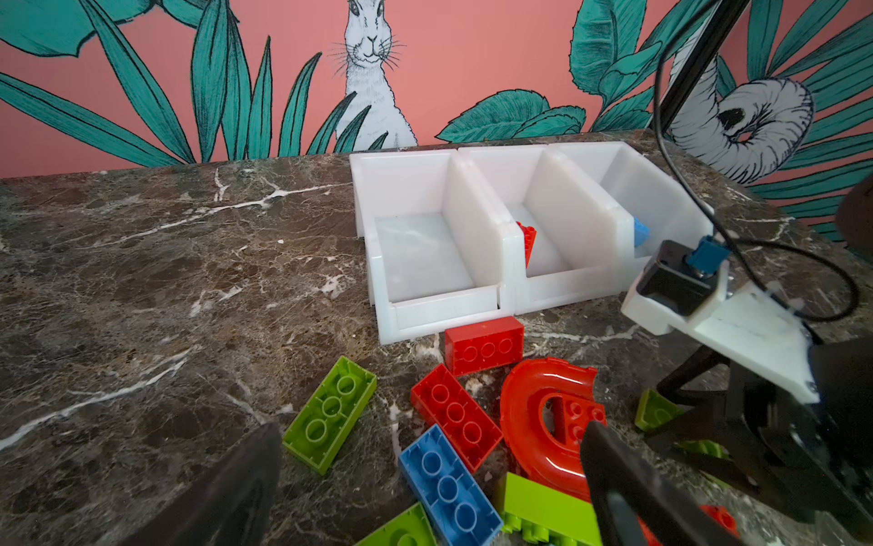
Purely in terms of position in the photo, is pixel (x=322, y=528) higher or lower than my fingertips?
lower
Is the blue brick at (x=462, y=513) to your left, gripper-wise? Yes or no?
no
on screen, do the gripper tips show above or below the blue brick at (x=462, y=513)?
above
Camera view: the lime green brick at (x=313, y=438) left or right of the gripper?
left
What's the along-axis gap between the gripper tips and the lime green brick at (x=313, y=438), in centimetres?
about 7.3 centimetres
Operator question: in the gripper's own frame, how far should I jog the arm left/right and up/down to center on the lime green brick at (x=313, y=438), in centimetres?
7.4 centimetres left, 10.1 centimetres down
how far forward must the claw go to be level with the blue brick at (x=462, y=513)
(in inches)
about 1.6 inches
